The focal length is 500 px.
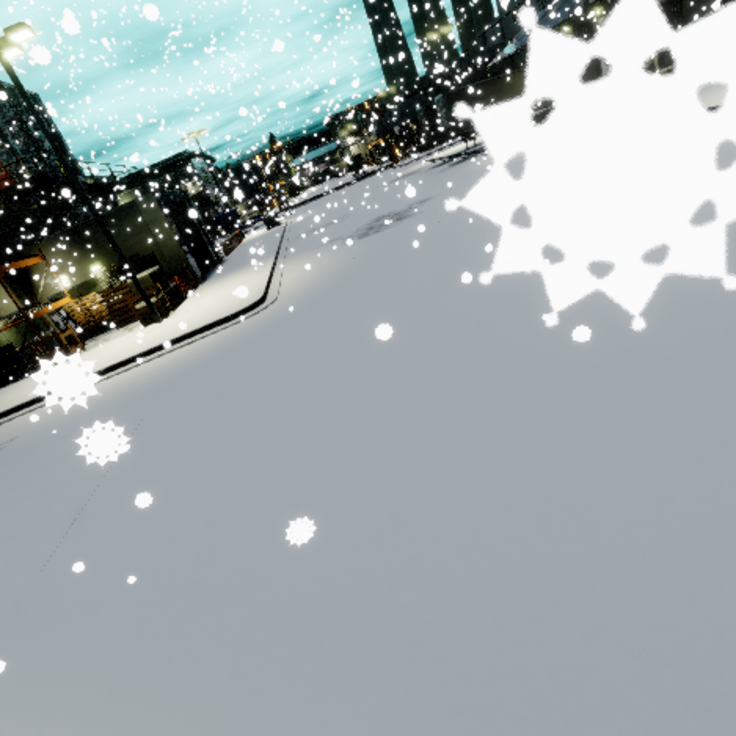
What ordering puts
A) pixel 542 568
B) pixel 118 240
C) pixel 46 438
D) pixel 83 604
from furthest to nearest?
1. pixel 118 240
2. pixel 46 438
3. pixel 83 604
4. pixel 542 568

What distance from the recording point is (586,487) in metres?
3.95

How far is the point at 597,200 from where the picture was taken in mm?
307

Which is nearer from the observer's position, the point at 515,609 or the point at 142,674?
the point at 515,609

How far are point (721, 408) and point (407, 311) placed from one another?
20.9 ft

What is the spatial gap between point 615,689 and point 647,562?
891 mm

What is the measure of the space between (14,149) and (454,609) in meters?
38.3

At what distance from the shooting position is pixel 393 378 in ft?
24.0

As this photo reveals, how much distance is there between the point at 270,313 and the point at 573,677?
1330 centimetres

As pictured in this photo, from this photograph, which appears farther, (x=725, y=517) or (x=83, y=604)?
(x=83, y=604)

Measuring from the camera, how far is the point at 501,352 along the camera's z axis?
6.72 metres

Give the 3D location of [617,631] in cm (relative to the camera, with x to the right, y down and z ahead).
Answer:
(146, 155, 283)

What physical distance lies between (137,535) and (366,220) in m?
23.0

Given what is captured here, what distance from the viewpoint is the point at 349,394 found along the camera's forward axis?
24.3 ft

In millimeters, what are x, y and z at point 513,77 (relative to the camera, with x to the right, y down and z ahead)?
(9954, -19629, 34825)

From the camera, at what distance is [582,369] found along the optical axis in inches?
218

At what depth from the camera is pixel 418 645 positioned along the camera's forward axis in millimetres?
3249

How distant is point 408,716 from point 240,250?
1511 inches

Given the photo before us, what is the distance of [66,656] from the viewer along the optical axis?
4.55 meters

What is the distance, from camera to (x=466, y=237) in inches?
545

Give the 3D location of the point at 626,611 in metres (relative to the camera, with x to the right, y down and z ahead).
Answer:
(1.56, 1.47, 2.92)

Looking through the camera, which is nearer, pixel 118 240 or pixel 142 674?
pixel 142 674

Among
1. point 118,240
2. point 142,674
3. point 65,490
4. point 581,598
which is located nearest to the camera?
point 581,598
